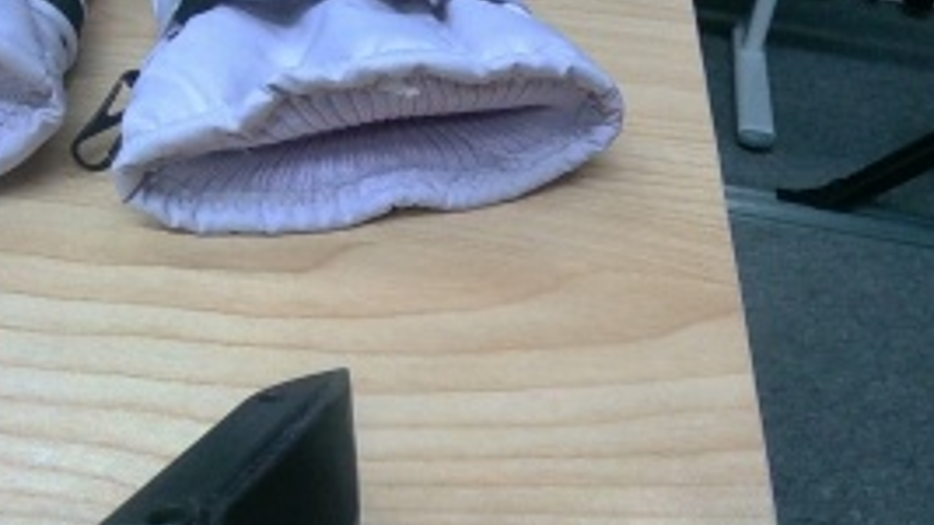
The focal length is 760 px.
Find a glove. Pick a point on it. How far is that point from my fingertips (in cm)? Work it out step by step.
Where the fingertips would meet: at (636, 425), depth ≈ 11.2 cm
Glove: at (358, 89), depth ≈ 16.3 cm
Forward = object depth − fingertip depth = 16.3 − 11.2 = 5.1 cm
Right of the fingertips ≈ -5.6 cm
Down from the fingertips ≈ -6.9 cm
Straight-line distance = √(forward² + right² + down²) = √(5.1² + (-5.6)² + (-6.9)²) = 10.2 cm
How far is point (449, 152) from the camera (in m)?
0.188
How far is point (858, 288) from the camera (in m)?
1.193
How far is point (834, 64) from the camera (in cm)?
173.6
